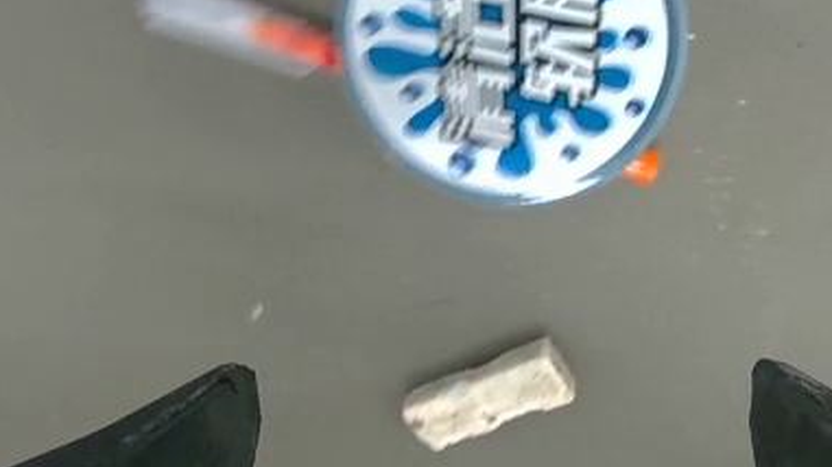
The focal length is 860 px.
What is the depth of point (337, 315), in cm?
27.6
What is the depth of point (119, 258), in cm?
27.2
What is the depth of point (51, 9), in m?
0.230
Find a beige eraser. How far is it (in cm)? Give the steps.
Pixel: (470, 404)
Endpoints: (412, 427), (566, 366)
Apparent span = √((566 - 412)² + (427 - 366)²) = 166 px
True span ≈ 5.6 cm
Distance from the camera = focal length × true span / apparent span = 860 × 5.6 / 166 = 29.0 cm
